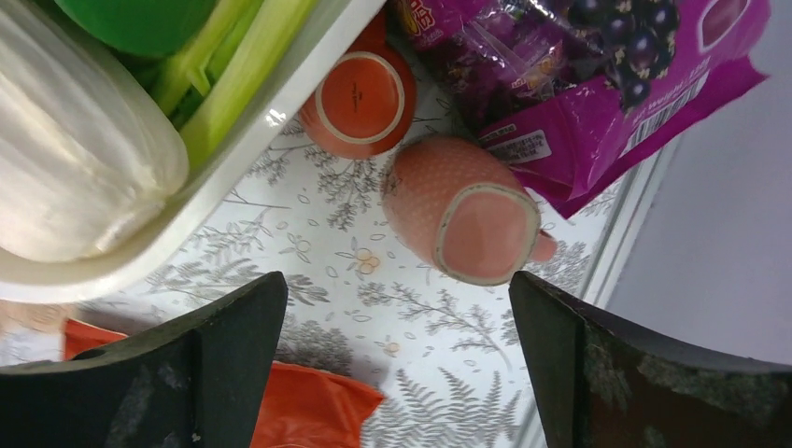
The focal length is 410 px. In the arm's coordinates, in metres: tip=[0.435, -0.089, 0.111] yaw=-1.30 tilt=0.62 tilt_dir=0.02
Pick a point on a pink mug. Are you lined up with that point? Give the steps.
Pink mug: at (439, 196)
Where the gripper would land, going straight down: (371, 213)
Error right in the image ≈ 0.021 m
Error up in the image ≈ 0.025 m
Image right, in the arm's axes = (cos(yaw), sin(yaw)) = (cos(-1.30), sin(-1.30)) = (0.267, -0.964)
Image up, in the arm's axes = (-sin(yaw), cos(yaw)) = (0.964, 0.267)
Move = error right * image right + error up * image up = 0.021 * (0.267, -0.964) + 0.025 * (0.964, 0.267) = (0.030, -0.014) m
New position = tip + move = (0.435, -0.089) + (0.030, -0.014) = (0.465, -0.103) m
Distance to move = sqrt(0.030^2 + (-0.014)^2) = 0.033 m
Lined up (within 0.02 m)? 0.033 >= 0.02, so no
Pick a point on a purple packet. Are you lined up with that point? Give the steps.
Purple packet: at (570, 56)
Where the gripper would land, going straight down: (371, 213)
Error right in the image ≈ 0.071 m
Error up in the image ≈ 0.079 m
Image right, in the arm's axes = (cos(yaw), sin(yaw)) = (cos(-1.30), sin(-1.30)) = (0.267, -0.964)
Image up, in the arm's axes = (-sin(yaw), cos(yaw)) = (0.964, 0.267)
Move = error right * image right + error up * image up = 0.071 * (0.267, -0.964) + 0.079 * (0.964, 0.267) = (0.095, -0.047) m
New position = tip + move = (0.435, -0.089) + (0.095, -0.047) = (0.530, -0.136) m
Distance to move = sqrt(0.095^2 + (-0.047)^2) = 0.106 m
Lined up (within 0.02 m)? 0.106 >= 0.02, so no
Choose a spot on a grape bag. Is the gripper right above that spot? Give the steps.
Grape bag: at (598, 65)
Where the gripper would land, going straight down: (371, 213)
Error right in the image ≈ 0.080 m
Error up in the image ≈ 0.075 m
Image right, in the arm's axes = (cos(yaw), sin(yaw)) = (cos(-1.30), sin(-1.30)) = (0.267, -0.964)
Image up, in the arm's axes = (-sin(yaw), cos(yaw)) = (0.964, 0.267)
Move = error right * image right + error up * image up = 0.080 * (0.267, -0.964) + 0.075 * (0.964, 0.267) = (0.094, -0.057) m
New position = tip + move = (0.435, -0.089) + (0.094, -0.057) = (0.529, -0.146) m
Distance to move = sqrt(0.094^2 + (-0.057)^2) = 0.110 m
Lined up (within 0.02 m)? 0.110 >= 0.02, so no
